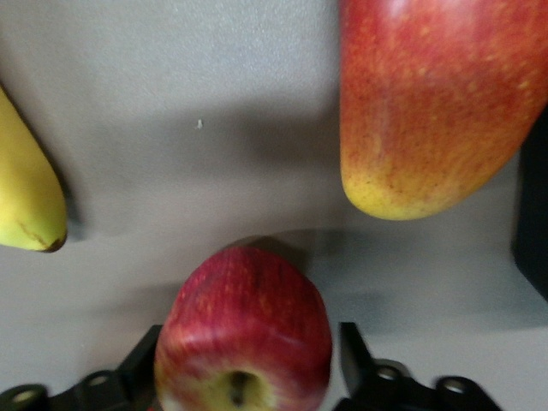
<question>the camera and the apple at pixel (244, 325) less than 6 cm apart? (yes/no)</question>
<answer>no</answer>
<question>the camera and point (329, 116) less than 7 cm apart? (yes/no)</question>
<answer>no</answer>
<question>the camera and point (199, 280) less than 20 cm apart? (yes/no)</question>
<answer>yes</answer>
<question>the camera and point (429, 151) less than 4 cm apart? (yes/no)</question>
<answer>no</answer>
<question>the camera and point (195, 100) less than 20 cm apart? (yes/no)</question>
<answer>yes</answer>
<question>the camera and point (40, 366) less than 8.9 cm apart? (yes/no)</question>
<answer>no</answer>
